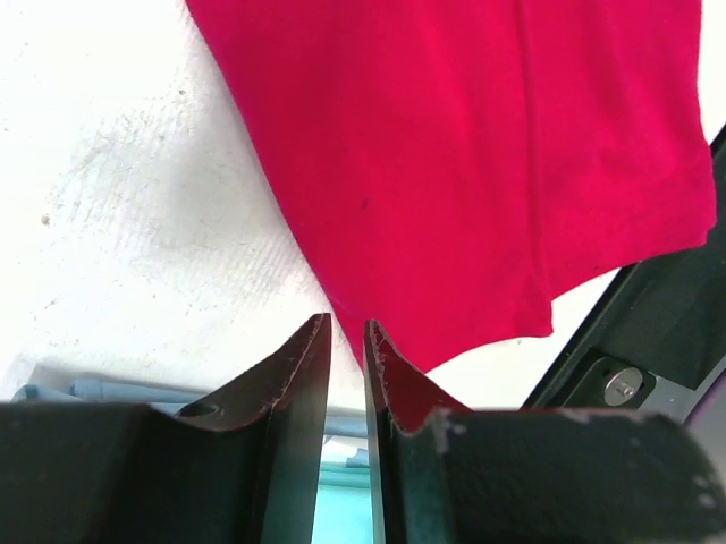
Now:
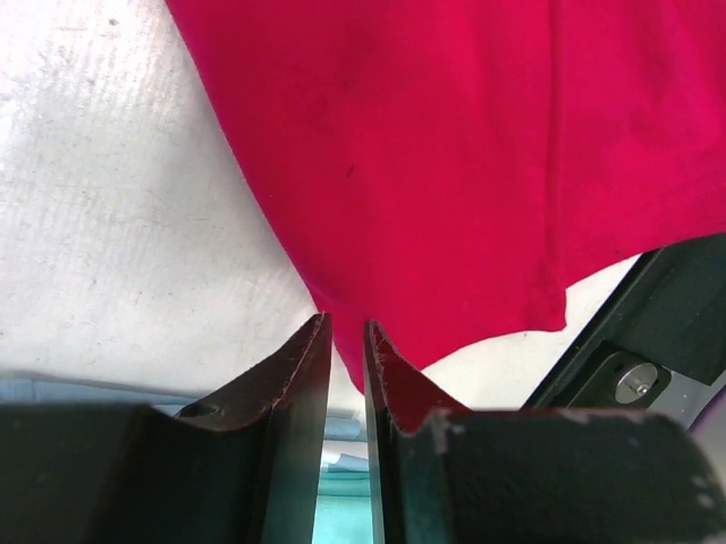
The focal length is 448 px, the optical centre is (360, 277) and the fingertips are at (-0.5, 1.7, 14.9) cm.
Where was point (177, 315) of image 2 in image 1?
[219, 325]
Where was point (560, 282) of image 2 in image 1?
[546, 294]
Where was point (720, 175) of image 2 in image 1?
[683, 199]
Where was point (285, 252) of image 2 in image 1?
[310, 269]
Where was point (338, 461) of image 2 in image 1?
[355, 456]
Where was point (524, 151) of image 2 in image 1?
[511, 182]
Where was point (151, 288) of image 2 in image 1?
[199, 302]
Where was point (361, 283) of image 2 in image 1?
[374, 296]
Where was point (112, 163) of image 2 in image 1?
[174, 200]
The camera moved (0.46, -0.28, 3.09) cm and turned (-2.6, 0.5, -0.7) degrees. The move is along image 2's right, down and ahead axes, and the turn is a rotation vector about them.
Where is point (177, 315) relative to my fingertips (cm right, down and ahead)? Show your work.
Match in image 1: (219, 325)
Lens distortion: small
Corrected for the turn = (219, 325) rotated by (2.6, -0.5, 0.7) degrees = (215, 303)
Disparity in x = 215 − 177 = 38 px
Pixels from centre = 215 − 360 = -145 px
Depth = (focal length × move right − pixels from centre × move ahead) ÷ disparity = (448 × 0.46 − (-145) × 3.09) ÷ 38 = (206.08 − (-448.05)) ÷ 38 = 654.13 ÷ 38 = 17.2 cm
Right of the camera = (x − centre x) × depth ÷ focal length = (177 − 360) × 17.2 ÷ 448 = -7.0 cm
Down from the camera = (y − centre y) × depth ÷ focal length = (315 − 277) × 17.2 ÷ 448 = 1.5 cm
From the fingertips = (right, down, depth) − fingertips = (-7.0, 1.5, 17.2) − (-0.5, 1.7, 14.9) = (-6.5, -0.2, 2.3) cm
Between the fingers? no
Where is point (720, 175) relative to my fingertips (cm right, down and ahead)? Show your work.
Match in image 1: (683, 199)
Lens distortion: small
Corrected for the turn = (683, 199) rotated by (2.6, -0.5, 0.7) degrees = (681, 182)
Disparity in x = 681 − 720 = -39 px
Pixels from centre = 681 − 360 = 321 px
Depth = (focal length × move right − pixels from centre × move ahead) ÷ disparity = (448 × 0.46 − 321 × 3.09) ÷ (-39) = (206.08 − 991.89) ÷ (-39) = -785.81 ÷ (-39) = 20.1 cm
Right of the camera ≈ 16.4 cm
Down from the camera ≈ -4.7 cm
From the fingertips = (right, down, depth) − fingertips = (16.4, -4.7, 20.1) − (-0.5, 1.7, 14.9) = (16.9, -6.4, 5.2) cm
Between the fingers? no
